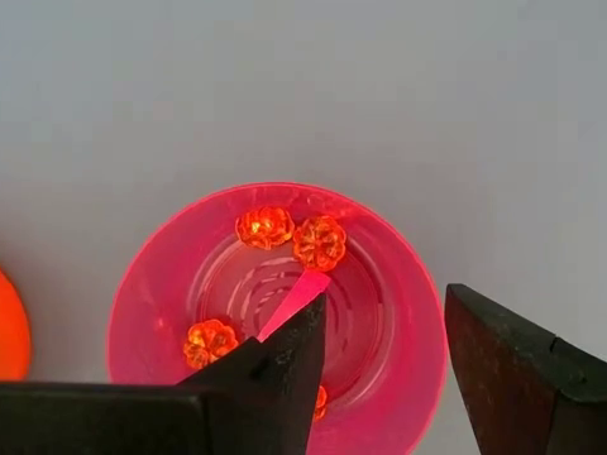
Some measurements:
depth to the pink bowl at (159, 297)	17 centimetres
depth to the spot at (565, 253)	18 centimetres
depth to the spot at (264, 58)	18 centimetres
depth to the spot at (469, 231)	18 centimetres
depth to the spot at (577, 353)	6 centimetres
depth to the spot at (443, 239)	19 centimetres
